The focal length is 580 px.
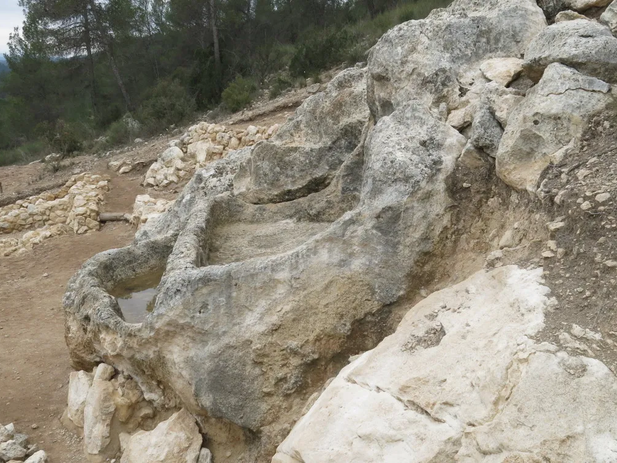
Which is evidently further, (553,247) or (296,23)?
(296,23)

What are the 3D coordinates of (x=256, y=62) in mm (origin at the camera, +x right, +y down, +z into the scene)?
(-1720, -5591, 19353)

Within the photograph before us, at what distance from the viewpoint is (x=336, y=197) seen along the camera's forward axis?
506cm

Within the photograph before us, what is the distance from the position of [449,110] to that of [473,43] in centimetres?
78

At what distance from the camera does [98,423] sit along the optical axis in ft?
14.4

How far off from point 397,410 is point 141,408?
250cm

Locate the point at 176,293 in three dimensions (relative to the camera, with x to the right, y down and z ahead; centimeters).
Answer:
(-84, 40, 379)

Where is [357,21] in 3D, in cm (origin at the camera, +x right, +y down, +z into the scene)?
(171, -737, 2023)

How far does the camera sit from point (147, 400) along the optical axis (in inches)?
171

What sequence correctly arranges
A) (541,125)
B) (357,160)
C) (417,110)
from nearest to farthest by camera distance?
(541,125), (417,110), (357,160)

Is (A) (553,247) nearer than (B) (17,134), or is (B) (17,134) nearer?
(A) (553,247)

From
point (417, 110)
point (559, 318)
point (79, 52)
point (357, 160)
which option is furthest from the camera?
point (79, 52)

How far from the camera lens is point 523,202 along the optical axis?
336 cm

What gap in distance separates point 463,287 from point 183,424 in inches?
85.2

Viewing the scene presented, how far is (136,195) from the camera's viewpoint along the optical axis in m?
11.9

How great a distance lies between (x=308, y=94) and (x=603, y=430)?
12.0 meters

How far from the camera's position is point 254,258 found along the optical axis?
4437 millimetres

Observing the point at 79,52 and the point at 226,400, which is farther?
the point at 79,52

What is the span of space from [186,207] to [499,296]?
400 centimetres

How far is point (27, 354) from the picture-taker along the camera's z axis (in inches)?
252

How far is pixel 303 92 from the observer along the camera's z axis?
13916mm

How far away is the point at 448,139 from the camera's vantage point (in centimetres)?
392

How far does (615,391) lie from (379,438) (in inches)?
38.6
